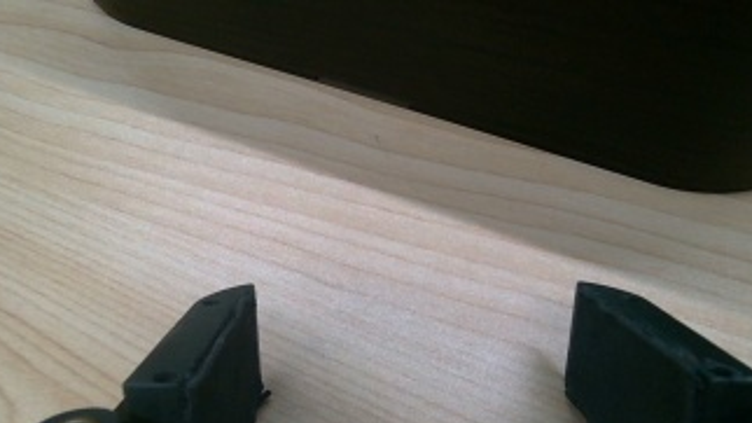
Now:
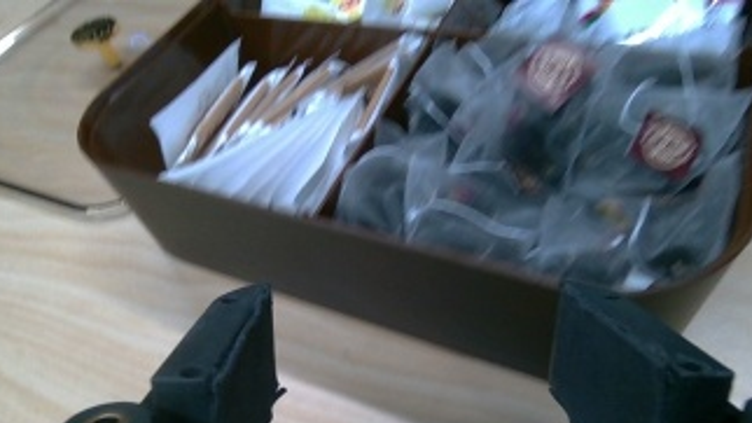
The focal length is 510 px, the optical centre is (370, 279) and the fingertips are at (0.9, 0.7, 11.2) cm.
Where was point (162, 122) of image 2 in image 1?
out of view
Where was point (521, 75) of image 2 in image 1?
out of view
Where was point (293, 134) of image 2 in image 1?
out of view
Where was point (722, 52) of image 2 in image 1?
out of view
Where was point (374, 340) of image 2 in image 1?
[418, 126]
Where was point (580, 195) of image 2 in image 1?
out of view
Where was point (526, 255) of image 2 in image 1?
out of view
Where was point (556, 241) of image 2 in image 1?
out of view
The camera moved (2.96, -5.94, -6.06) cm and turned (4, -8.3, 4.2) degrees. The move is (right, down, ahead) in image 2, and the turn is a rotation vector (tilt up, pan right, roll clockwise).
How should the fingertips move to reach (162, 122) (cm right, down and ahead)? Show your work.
Same point in image 1: out of view, so can't triangulate
Depth by eye: about 23.7 cm
Right of the camera: about -9.8 cm
Down from the camera: about -7.4 cm
Offset = (right, down, depth) - fingertips = (-9.8, -7.4, 23.7) - (0.9, 0.7, 11.2) = (-10.7, -8.1, 12.5) cm
If I closed now, would that point be between the fingertips? no
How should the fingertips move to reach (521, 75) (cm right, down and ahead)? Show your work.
Same point in image 1: out of view, so can't triangulate
Depth by eye: about 16.8 cm
Right of the camera = (x - centre x) * depth / focal length = (521 - 370) * 16.8 / 510 = 5.0 cm
Down from the camera = (y - centre y) * depth / focal length = (75 - 279) * 16.8 / 510 = -6.7 cm
Offset = (right, down, depth) - fingertips = (5.0, -6.7, 16.8) - (0.9, 0.7, 11.2) = (4.1, -7.4, 5.6) cm
If I closed now, would that point be between the fingertips? no
